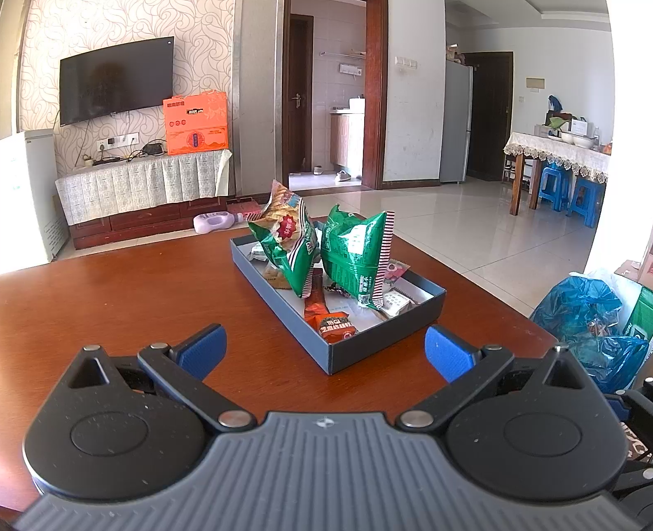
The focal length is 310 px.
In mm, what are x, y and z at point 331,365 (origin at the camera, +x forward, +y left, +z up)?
(268, -4, -90)

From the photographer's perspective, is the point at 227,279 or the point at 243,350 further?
the point at 227,279

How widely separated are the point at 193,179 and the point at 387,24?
2.19 meters

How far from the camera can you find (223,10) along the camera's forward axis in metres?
1.60

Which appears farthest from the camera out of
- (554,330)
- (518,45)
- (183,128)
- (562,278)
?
(518,45)

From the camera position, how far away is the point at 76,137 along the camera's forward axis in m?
1.53

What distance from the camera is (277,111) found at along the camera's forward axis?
7.013 feet

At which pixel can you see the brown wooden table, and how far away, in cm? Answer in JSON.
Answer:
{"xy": [121, 294], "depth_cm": 39.3}

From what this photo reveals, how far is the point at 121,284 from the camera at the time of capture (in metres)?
0.42

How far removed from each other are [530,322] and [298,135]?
3.66 metres

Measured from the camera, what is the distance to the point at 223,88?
192.4 cm

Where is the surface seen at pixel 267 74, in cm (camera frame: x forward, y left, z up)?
(196.2, 45.1, 143.9)

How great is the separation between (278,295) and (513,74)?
4.64 metres

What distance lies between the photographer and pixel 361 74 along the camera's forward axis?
3.41m

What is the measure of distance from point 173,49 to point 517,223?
2.99 metres

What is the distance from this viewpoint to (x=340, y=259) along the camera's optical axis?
1.117 feet

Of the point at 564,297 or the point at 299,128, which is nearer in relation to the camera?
the point at 564,297

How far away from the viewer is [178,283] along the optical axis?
43.5 cm
